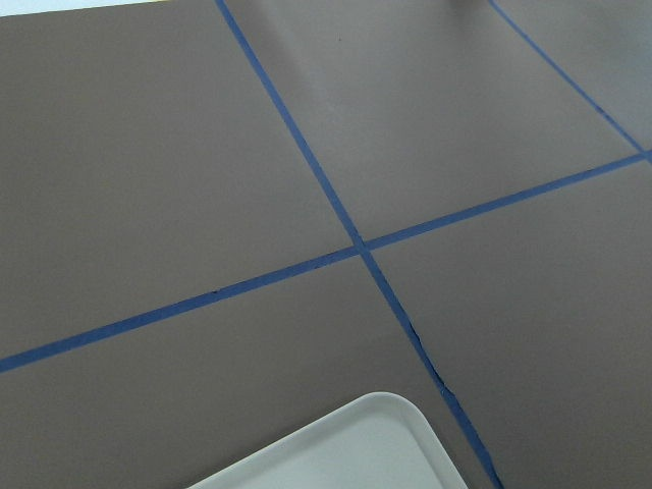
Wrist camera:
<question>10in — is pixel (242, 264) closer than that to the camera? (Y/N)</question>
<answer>N</answer>
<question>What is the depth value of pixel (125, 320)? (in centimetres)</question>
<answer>Around 35.4cm</answer>
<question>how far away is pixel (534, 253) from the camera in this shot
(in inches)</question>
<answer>Around 18.0in</answer>
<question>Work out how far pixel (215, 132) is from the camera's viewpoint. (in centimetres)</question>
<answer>Around 47.0cm</answer>
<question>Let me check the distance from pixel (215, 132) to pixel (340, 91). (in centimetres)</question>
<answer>Around 15.6cm</answer>
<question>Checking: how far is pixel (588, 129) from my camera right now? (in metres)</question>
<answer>Around 0.576m</answer>
